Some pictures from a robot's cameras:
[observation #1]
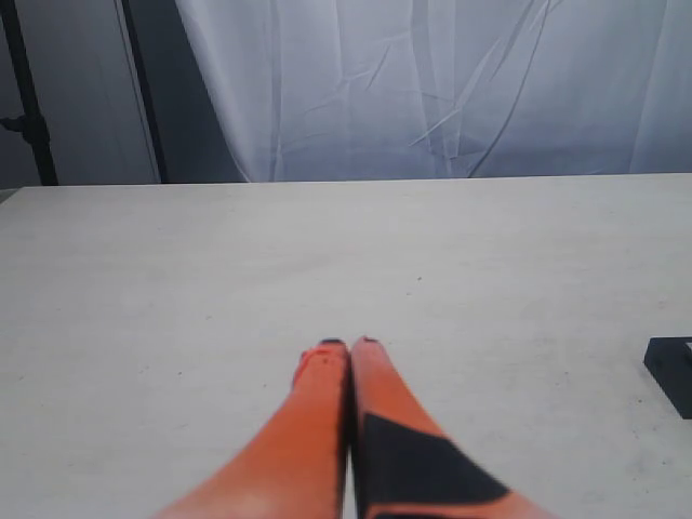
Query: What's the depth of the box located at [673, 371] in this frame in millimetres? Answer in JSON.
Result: {"estimate_mm": 362}
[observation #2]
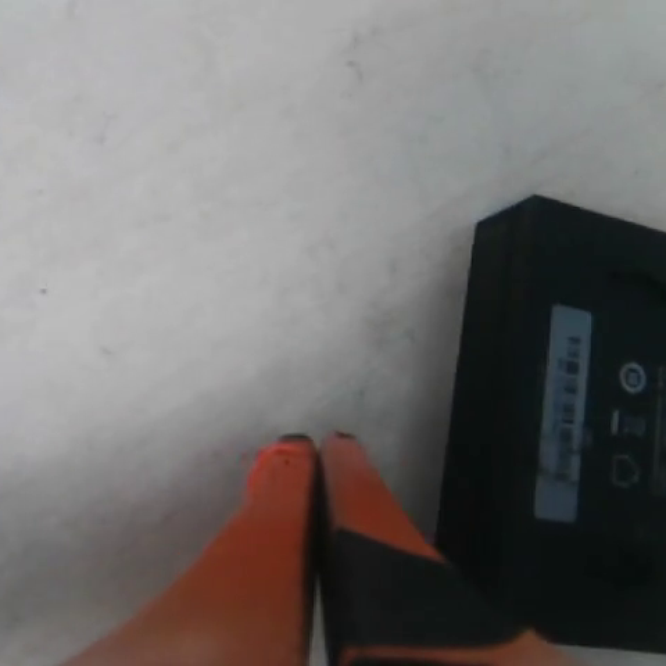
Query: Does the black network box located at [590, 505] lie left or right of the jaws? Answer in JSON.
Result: {"estimate": "right"}
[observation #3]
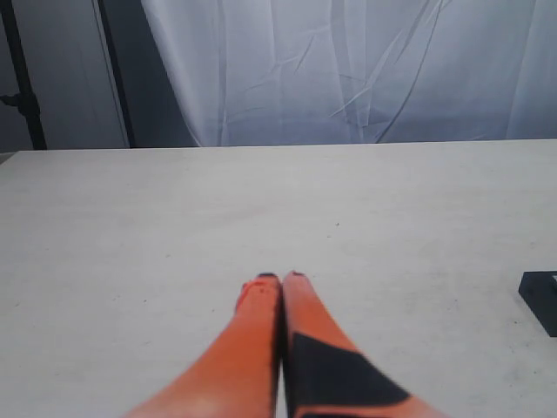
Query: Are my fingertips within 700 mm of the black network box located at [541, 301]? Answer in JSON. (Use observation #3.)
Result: {"estimate": true}
